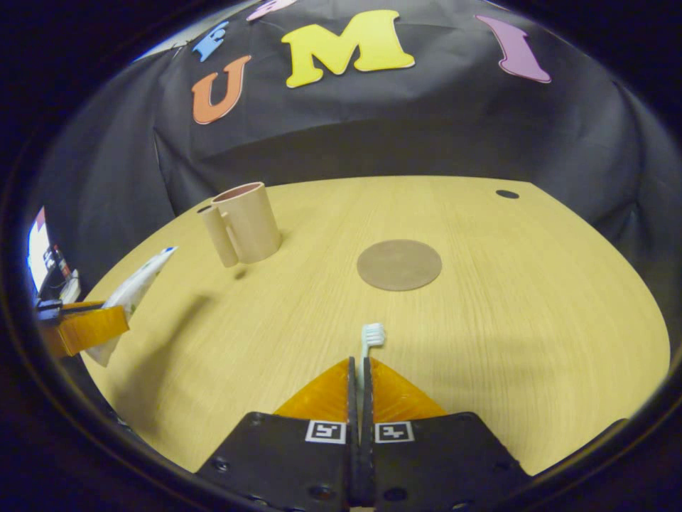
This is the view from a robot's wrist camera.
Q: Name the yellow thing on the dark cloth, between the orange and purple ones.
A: It is a big yellow letter M.
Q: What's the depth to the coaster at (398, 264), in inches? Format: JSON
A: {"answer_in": 9.5}
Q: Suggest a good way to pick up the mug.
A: Grip it firmly by its handle and keep it upright as you lift.
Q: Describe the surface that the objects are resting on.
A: They are on a light wood-grain tabletop with a dark cloth behind it.
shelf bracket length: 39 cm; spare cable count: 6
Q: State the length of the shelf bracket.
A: 39 cm
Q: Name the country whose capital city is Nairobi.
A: Nairobi is the capital of Kenya.
